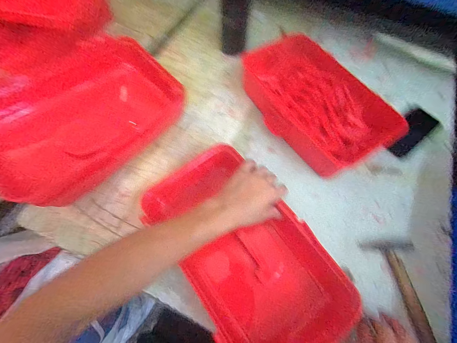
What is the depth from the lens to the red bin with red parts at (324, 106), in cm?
52.4
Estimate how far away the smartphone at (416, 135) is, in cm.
53.9
